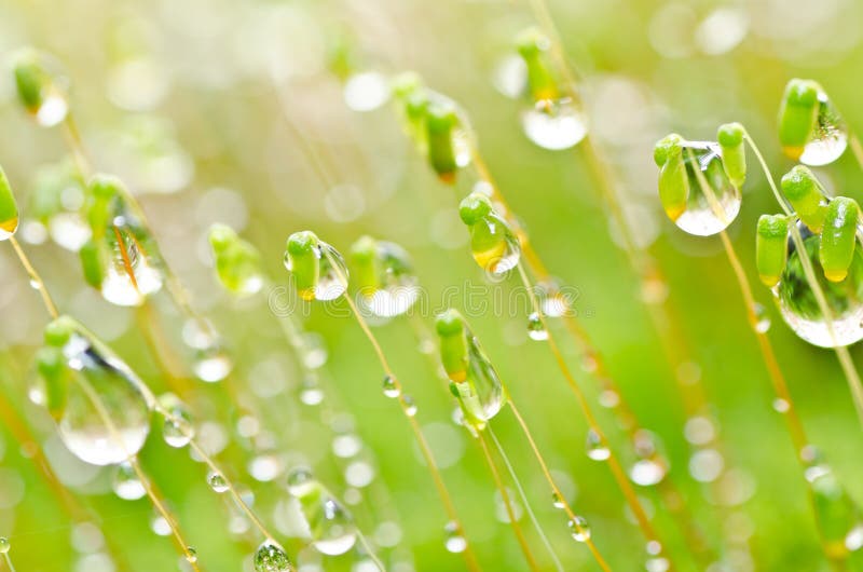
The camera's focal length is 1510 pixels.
the yellow stem @ column 507, row 504 distance to camera	5 cm.
estimated depth of the small water bead @ column 110, row 404	4 cm.
camera range to the plant stem @ column 592, row 422	5 cm.
the thin stalk @ column 104, row 411 camera distance	4 cm.
range to the spot at column 552, row 435	6 cm.
measured depth of the spot at column 555, row 126	5 cm.
the spot at column 473, row 382 z-depth	4 cm.
